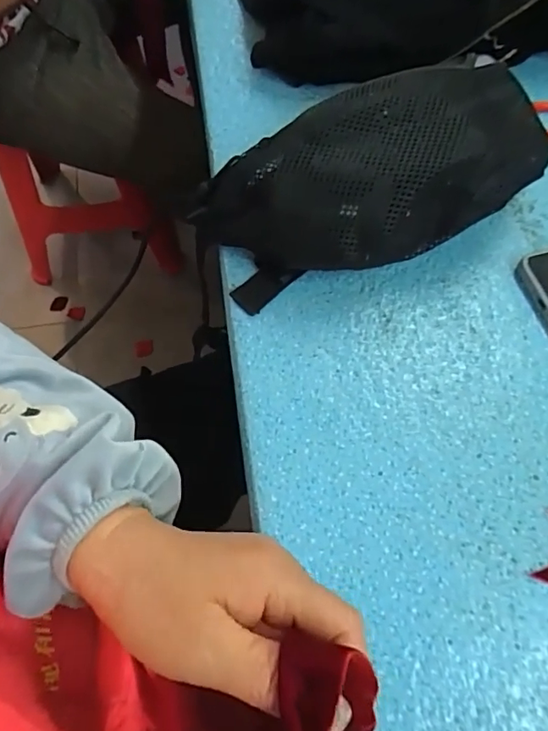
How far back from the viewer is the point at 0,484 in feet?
0.843

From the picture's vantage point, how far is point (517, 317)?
14.98 inches

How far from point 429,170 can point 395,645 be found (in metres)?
0.275

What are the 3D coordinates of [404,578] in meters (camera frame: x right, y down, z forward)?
(0.072, 0.118, 0.311)

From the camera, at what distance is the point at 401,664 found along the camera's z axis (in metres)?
0.296

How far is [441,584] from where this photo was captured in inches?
12.25

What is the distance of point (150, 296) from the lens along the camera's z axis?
1.148 meters

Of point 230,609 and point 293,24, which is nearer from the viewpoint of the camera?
point 230,609

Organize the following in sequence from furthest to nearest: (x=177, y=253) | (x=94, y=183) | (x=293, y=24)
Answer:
(x=94, y=183) > (x=177, y=253) > (x=293, y=24)

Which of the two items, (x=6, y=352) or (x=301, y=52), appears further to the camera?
(x=301, y=52)

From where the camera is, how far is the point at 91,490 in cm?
24.7

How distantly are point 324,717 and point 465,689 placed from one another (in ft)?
0.441

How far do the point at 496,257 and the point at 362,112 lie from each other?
153 millimetres

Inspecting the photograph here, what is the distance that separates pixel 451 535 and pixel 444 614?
4.2 cm

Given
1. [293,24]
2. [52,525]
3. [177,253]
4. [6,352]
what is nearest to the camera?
[52,525]

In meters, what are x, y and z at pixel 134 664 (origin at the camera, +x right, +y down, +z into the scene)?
(-0.108, 0.224, 0.411)

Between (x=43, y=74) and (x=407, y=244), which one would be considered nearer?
(x=407, y=244)

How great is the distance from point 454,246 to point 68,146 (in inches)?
22.50

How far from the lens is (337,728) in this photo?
0.206 meters

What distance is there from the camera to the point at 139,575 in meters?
0.229

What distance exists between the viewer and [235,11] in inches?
19.58

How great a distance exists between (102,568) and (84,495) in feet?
0.110

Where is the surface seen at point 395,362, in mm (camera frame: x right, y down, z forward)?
(83, -4, 363)
